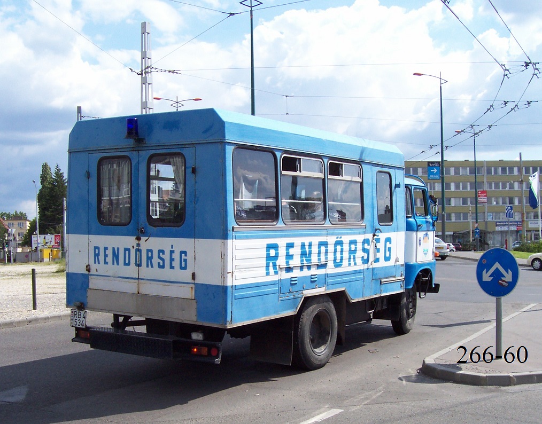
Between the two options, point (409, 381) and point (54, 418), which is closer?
point (54, 418)

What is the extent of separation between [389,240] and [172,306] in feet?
13.9

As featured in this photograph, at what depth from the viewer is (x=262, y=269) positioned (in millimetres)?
6578

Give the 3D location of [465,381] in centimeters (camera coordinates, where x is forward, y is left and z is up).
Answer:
(692, -233, -202)

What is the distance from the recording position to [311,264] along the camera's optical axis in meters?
7.38

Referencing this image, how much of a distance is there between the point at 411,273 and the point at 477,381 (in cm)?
348

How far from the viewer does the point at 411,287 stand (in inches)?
402

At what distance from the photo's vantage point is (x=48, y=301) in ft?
48.9

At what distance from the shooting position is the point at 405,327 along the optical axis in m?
10.2

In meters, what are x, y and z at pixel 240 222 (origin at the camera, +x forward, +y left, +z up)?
(6.34, 0.33, -0.12)

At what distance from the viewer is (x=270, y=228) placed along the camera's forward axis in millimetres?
6742

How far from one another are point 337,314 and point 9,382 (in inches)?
170

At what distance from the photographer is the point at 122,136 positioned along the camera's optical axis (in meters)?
6.92

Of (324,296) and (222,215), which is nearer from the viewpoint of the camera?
(222,215)

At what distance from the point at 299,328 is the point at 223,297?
4.89ft

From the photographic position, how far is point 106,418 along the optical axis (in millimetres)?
5602

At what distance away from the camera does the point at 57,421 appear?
18.1ft

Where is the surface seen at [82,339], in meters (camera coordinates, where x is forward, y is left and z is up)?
(7.01, 2.28, -1.54)

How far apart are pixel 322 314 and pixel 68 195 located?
11.9 ft

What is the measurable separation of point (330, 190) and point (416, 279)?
3802 millimetres
